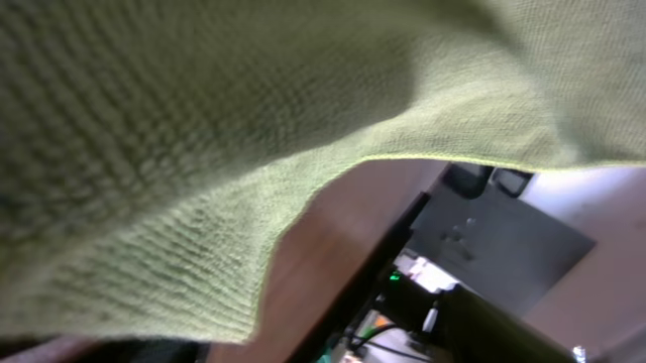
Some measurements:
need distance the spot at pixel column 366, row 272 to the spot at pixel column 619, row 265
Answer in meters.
2.88 m

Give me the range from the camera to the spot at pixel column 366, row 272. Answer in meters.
0.40 m

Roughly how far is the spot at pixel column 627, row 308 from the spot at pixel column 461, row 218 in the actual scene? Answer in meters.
1.30 m

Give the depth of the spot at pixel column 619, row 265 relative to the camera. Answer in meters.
2.35 m

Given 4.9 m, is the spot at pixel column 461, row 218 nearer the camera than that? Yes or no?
yes

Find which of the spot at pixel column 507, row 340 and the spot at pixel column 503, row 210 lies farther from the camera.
the spot at pixel column 503, row 210

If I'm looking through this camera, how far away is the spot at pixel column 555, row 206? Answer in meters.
2.44 m

